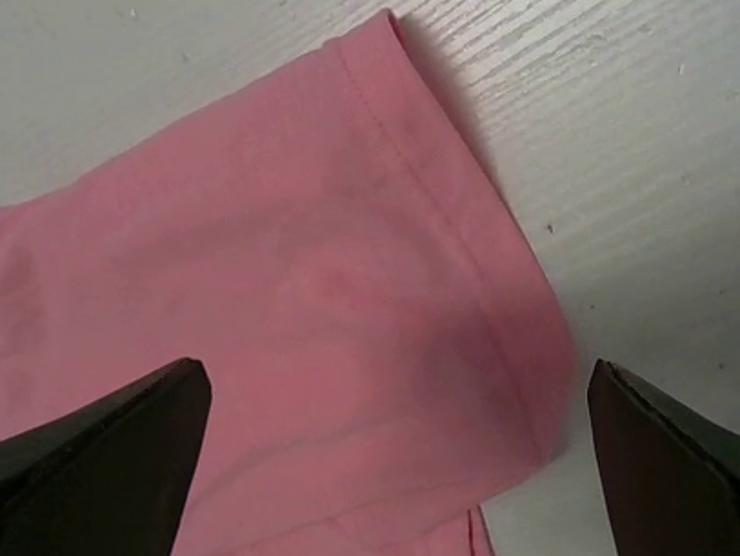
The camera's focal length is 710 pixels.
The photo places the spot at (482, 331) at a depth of 226mm.
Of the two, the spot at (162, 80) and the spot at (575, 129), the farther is the spot at (162, 80).
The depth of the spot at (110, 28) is 252mm.
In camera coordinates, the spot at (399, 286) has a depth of 233mm.
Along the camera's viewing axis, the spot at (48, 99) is 268mm out.
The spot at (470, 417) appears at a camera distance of 233mm.
